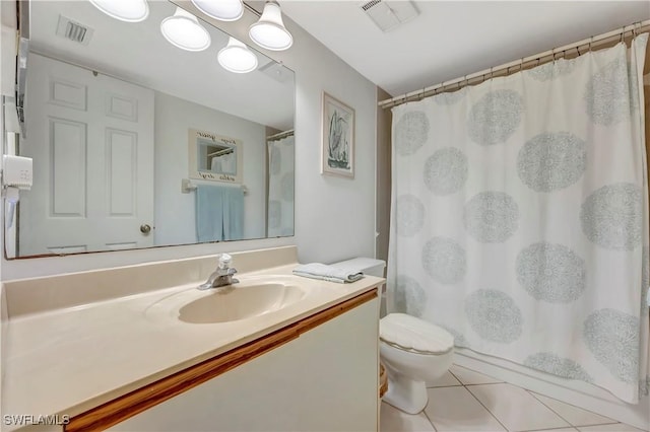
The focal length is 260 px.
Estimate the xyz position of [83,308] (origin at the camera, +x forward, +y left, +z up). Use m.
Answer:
(0.71, 0.65, -0.25)

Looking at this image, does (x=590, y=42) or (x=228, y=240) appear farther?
(x=590, y=42)

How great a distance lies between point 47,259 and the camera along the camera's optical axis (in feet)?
2.38

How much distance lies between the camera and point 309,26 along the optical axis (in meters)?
1.45

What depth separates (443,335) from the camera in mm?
1368

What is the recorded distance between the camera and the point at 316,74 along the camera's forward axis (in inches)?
61.0

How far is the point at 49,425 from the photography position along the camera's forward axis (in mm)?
330

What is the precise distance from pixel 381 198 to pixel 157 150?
5.40ft

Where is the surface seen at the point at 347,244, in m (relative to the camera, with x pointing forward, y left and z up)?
(1.81, -0.16, -0.20)

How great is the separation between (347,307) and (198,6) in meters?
1.18

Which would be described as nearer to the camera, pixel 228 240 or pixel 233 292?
pixel 233 292

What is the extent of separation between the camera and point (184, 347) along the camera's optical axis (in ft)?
1.65

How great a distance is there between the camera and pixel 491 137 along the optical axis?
5.37ft

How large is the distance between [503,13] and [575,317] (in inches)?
63.9

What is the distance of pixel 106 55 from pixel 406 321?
174cm

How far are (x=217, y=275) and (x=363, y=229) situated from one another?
125cm

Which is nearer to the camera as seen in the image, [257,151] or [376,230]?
[257,151]

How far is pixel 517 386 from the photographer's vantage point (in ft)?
5.21

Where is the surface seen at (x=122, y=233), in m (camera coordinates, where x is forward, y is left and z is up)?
(0.86, 0.66, -0.06)

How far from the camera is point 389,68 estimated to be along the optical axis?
185 cm

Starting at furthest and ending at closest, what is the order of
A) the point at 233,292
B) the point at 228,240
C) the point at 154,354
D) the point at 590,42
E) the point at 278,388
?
the point at 590,42 → the point at 228,240 → the point at 233,292 → the point at 278,388 → the point at 154,354

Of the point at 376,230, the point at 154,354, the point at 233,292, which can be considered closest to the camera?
the point at 154,354

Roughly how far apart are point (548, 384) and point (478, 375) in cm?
35
